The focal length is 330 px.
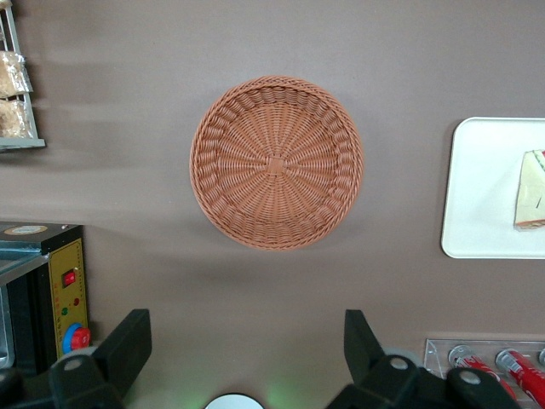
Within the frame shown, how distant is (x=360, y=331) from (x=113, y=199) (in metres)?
0.607

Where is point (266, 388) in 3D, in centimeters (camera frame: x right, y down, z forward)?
(-1.9, 38.5, 70.3)

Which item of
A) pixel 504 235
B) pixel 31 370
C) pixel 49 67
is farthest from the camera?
pixel 504 235

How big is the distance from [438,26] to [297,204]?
0.393 meters

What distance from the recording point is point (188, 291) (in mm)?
661

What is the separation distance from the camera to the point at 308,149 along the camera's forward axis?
59.6 centimetres

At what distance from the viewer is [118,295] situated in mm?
662

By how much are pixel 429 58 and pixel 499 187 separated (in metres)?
0.274

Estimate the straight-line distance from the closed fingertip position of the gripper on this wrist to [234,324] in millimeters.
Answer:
547

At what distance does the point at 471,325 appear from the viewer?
0.675 m

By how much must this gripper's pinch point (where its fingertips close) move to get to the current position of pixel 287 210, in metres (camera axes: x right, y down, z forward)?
(0.036, -0.050, 0.456)

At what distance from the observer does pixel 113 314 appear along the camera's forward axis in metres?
0.670

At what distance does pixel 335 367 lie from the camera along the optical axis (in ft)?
2.276

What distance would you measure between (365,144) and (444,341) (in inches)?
17.29

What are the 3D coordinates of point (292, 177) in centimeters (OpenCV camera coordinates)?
(3.2, -5.7, 60.7)

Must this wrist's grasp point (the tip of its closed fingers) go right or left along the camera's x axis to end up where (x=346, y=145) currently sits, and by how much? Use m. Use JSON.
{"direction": "right", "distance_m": 0.135}

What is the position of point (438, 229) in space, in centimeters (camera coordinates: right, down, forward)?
(31.7, 4.0, 63.6)

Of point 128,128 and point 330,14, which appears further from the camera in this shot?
point 128,128

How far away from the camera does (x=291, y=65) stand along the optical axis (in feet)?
1.897

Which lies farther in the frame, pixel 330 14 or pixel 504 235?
pixel 504 235

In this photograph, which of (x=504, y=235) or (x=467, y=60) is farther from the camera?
(x=504, y=235)

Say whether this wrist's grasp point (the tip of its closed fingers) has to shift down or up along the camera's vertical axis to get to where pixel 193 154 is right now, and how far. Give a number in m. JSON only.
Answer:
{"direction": "up", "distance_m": 0.144}

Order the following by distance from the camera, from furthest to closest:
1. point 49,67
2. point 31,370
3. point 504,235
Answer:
point 504,235, point 49,67, point 31,370

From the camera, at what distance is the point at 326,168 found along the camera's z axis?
0.602m

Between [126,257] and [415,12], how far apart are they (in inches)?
27.26

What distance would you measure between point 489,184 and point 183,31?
2.037 feet

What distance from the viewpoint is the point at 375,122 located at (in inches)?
23.52
